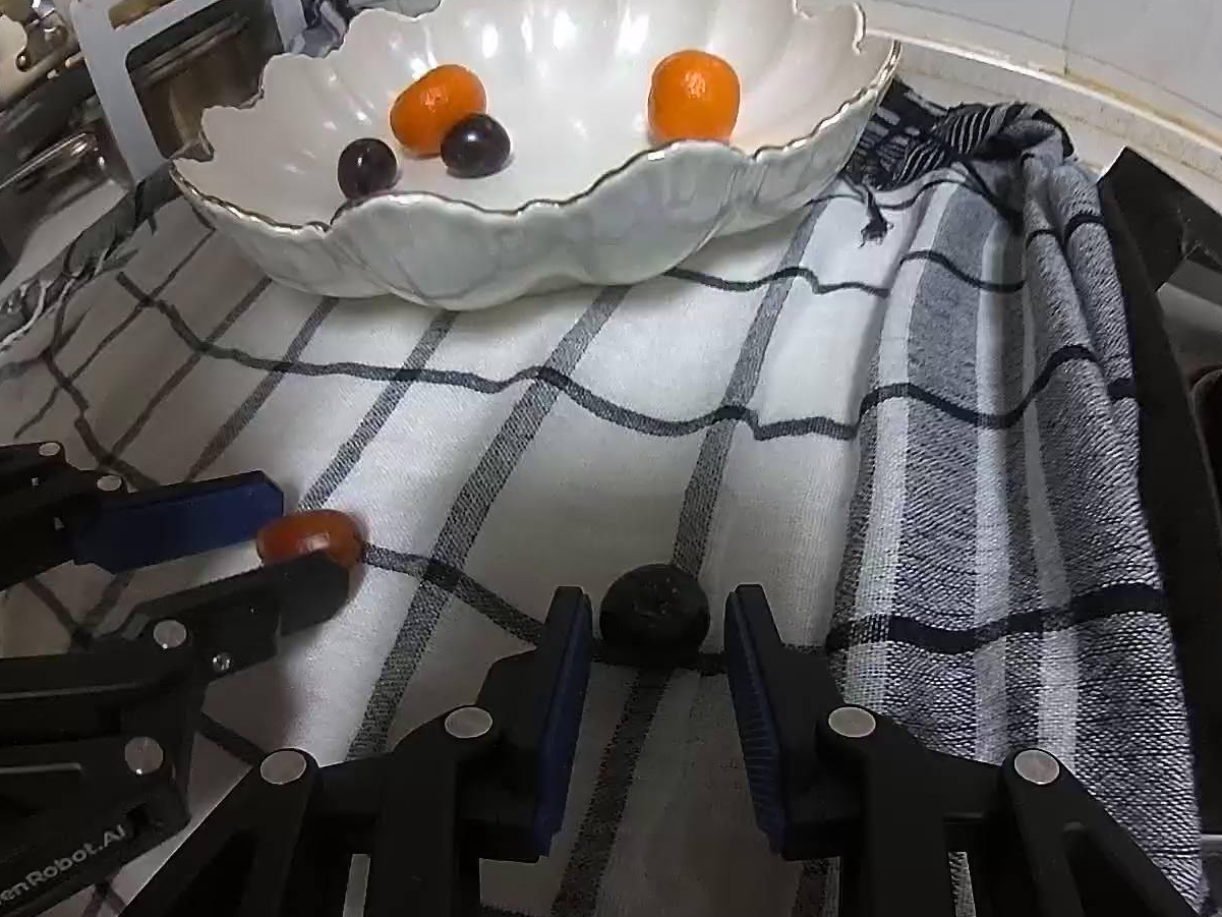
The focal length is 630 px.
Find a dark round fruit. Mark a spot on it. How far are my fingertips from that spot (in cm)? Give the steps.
Where the fingertips would meet: at (662, 607), depth ~ 12.9 cm
Dark round fruit: at (654, 603), depth ~ 12.3 cm
Forward = object depth - fingertip depth = 12.3 - 12.9 = -0.6 cm
Right of the fingertips ~ -0.2 cm
Down from the fingertips ~ -0.3 cm
Distance = sqrt(forward**2 + right**2 + down**2) = sqrt((-0.6)**2 + (-0.2)**2 + (-0.3)**2) = 0.7 cm
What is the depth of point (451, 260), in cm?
14.1
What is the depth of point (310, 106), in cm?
24.2
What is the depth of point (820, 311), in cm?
18.9
